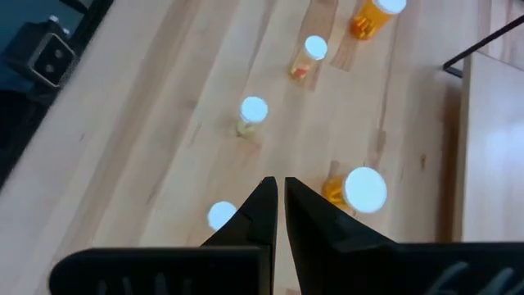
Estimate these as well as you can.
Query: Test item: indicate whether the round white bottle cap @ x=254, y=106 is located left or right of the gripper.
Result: left
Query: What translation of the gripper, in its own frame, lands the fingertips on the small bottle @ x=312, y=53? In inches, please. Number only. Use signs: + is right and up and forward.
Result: [+1.8, +1.9, +8.3]
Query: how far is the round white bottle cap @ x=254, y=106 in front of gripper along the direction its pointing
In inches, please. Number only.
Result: 6.4
